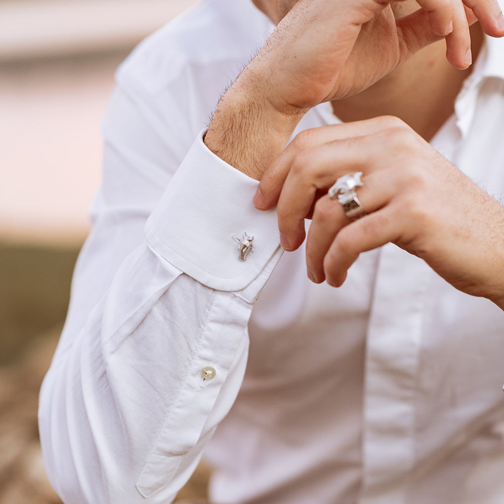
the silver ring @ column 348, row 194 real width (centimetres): 2.3
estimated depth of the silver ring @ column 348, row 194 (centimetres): 57.3
